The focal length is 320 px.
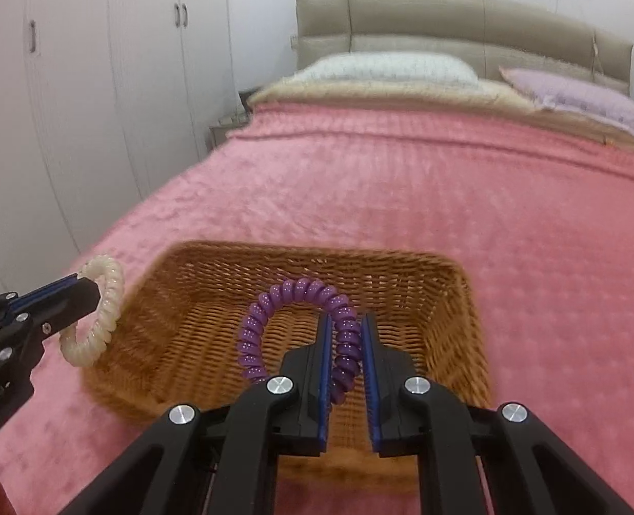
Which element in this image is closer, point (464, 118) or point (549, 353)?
point (549, 353)

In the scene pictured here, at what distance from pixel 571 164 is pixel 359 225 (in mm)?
697

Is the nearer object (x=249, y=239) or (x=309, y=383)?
(x=309, y=383)

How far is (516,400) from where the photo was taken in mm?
200

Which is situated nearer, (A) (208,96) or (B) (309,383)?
(B) (309,383)

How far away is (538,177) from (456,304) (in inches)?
21.23

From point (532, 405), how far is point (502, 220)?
30.7 cm

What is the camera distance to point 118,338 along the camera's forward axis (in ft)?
0.75

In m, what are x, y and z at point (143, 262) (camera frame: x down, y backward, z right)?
(0.008, -0.402, -0.248)

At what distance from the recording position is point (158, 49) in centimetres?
111.9

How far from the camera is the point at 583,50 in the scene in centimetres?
89.7

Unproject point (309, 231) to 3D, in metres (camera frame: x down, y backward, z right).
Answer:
(-0.036, -0.432, -0.010)

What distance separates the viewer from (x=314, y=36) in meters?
1.34

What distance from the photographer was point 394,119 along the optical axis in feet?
2.86

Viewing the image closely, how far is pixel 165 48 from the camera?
1.16m

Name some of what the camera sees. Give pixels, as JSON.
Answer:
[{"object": "purple spiral hair tie", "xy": [293, 298]}, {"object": "cream tie", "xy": [100, 323]}]

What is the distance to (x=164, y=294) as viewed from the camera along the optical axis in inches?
11.27

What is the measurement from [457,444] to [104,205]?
4.579 ft
